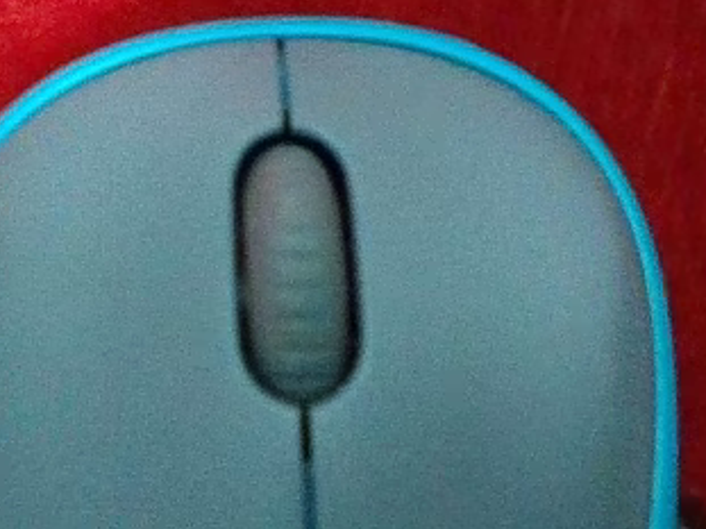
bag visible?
no

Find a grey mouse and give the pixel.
<296, 468>

